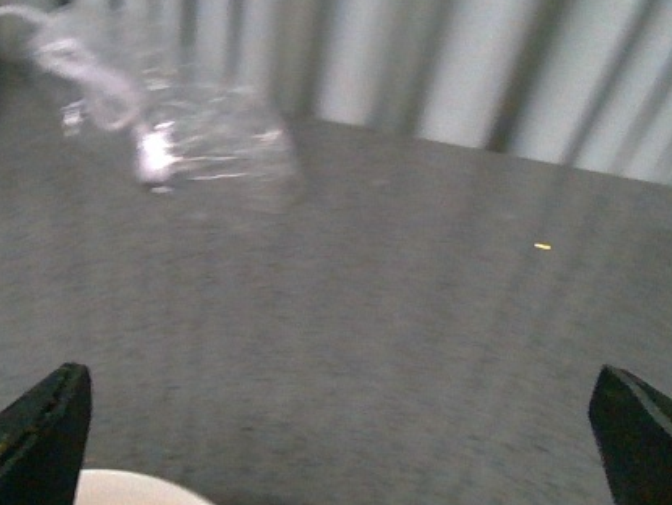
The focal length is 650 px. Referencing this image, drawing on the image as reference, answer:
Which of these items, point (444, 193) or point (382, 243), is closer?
point (382, 243)

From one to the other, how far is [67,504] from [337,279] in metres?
0.308

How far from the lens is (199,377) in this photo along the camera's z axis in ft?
1.010

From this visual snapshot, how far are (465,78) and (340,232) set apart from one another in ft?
0.610

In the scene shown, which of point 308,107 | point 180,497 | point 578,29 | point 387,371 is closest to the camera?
point 180,497

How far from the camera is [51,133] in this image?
1.540 feet

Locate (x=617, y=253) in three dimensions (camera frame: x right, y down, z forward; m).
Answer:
(0.201, 0.000, 0.479)

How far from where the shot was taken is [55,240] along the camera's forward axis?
0.372 metres

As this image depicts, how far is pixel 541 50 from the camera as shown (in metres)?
0.533

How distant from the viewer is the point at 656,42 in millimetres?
504

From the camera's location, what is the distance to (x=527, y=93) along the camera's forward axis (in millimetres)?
556

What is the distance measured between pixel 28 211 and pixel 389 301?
0.232 m

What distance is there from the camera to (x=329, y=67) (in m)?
0.534

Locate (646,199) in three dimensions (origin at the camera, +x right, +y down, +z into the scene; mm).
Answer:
(258, -44, 559)

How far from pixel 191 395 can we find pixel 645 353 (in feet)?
0.866

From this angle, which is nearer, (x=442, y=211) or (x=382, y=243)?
(x=382, y=243)

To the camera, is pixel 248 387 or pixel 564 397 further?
pixel 564 397

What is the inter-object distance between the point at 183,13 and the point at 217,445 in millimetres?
358

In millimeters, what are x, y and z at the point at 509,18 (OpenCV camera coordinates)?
(130, -177, 495)

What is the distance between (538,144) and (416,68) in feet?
0.408

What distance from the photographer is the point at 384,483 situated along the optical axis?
281 mm

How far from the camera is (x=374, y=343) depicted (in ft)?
1.156

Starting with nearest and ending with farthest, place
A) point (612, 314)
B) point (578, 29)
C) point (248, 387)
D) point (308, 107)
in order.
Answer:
point (248, 387) < point (612, 314) < point (578, 29) < point (308, 107)
